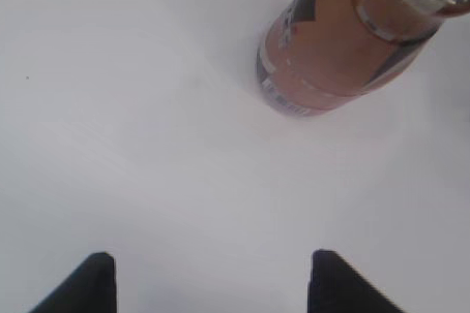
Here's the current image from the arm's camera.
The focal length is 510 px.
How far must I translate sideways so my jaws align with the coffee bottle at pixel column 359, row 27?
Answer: right by 53 millimeters
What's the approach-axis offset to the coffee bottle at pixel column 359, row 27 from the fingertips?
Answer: 89 millimeters
